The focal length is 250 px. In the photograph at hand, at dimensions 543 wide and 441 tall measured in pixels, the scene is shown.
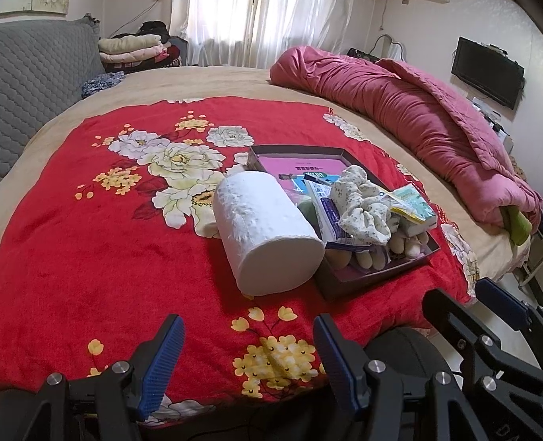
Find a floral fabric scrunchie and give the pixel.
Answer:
(363, 211)

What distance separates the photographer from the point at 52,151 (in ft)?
1.409

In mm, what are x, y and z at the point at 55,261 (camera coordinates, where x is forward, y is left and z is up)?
(215, 269, -41)

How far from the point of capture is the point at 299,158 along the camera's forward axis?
19.05 inches

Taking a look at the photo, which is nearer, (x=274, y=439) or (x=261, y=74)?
(x=274, y=439)

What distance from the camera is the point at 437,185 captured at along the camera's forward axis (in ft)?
1.963

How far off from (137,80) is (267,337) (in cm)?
150.3

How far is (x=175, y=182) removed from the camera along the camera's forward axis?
0.371 meters

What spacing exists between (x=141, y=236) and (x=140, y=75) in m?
1.514

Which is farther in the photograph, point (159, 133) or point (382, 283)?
point (159, 133)

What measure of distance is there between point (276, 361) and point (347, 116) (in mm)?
955

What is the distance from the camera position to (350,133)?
27.91 inches

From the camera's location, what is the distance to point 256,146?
1.422 ft

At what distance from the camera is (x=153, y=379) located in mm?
67

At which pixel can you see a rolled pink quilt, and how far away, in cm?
(412, 112), 71.7 cm

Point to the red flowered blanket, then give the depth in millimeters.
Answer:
(94,235), 262 millimeters

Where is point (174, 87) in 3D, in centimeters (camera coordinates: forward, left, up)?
(91.1, 40.7, 61.0)

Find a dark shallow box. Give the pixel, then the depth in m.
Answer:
(375,279), 0.267 m

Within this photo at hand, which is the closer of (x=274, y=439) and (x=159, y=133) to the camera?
(x=274, y=439)

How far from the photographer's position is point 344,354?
0.079 meters

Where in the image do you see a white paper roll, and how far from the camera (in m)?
[265, 235], 0.210 m

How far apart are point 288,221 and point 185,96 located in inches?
31.36
